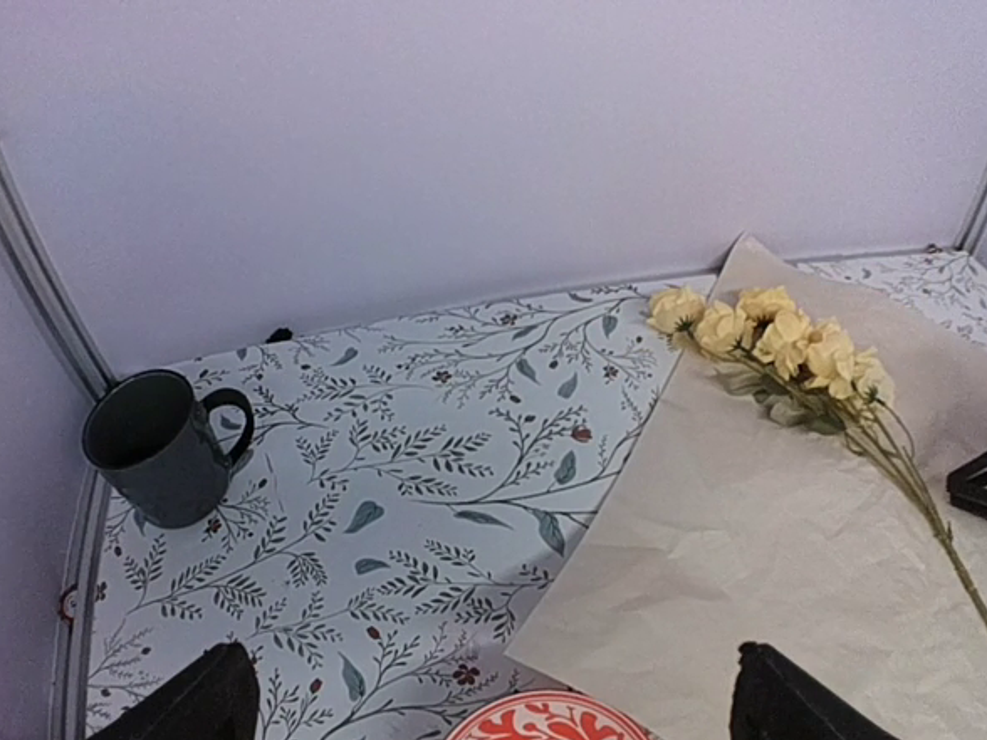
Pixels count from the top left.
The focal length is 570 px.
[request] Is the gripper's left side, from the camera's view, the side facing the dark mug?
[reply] yes
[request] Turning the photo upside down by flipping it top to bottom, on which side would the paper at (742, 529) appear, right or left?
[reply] right
